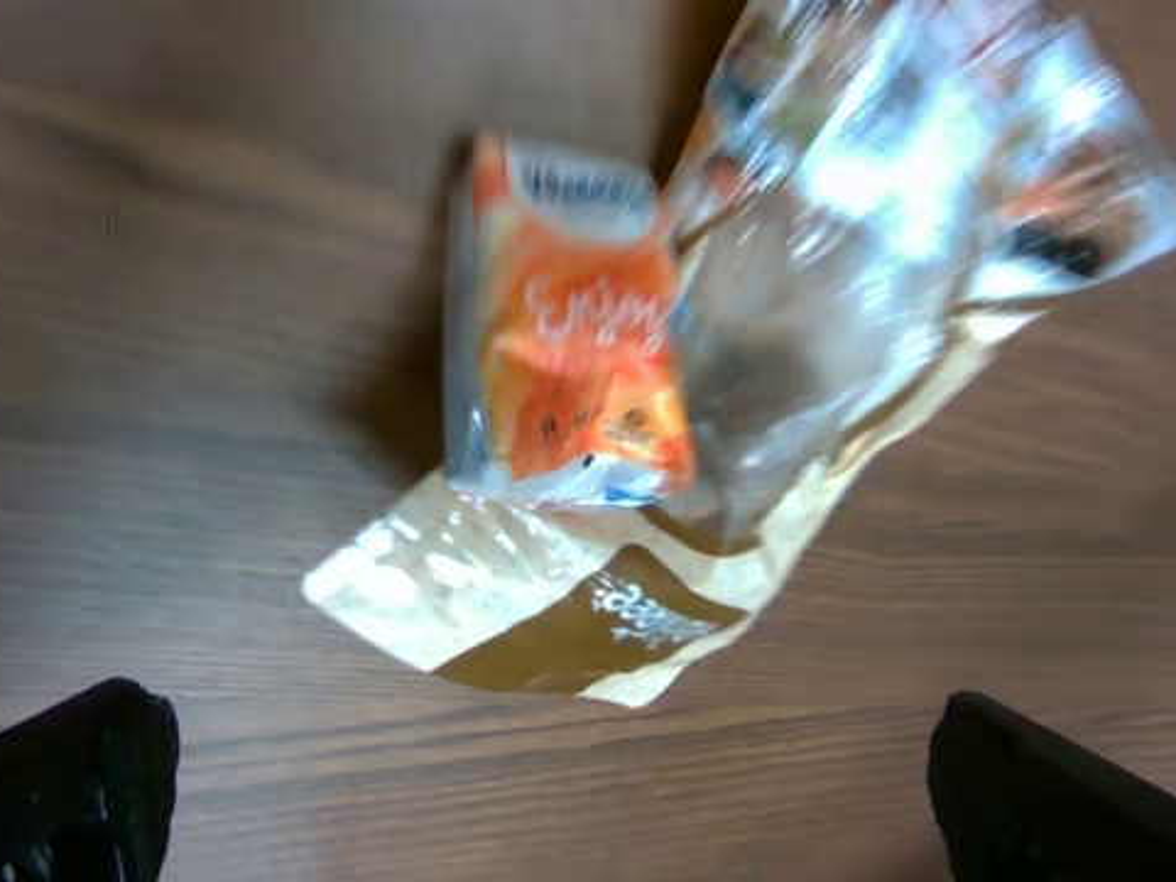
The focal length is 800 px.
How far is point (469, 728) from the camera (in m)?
0.273
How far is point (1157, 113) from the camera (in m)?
0.232
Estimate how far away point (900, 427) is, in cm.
24.3
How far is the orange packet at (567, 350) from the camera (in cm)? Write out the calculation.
Real size ≈ 7.5 cm
Opposite edges: (567, 155), (567, 503)
Size in the image = 503 - 155 = 348 px
Depth = focal length * real size / size in the image = 800 * 7.5 / 348 = 17.2 cm
